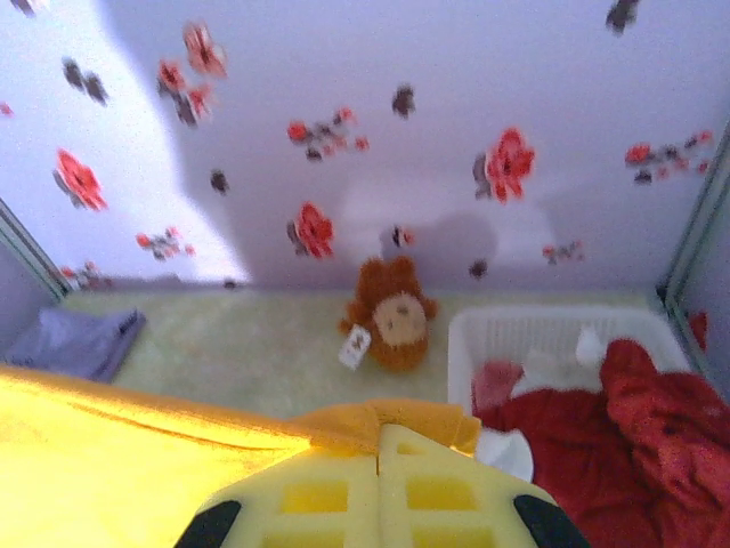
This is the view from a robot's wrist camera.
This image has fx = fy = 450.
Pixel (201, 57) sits 602 millimetres from the camera.
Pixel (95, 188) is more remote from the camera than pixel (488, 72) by 218 millimetres.
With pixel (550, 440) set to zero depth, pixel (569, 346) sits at 124 millimetres.
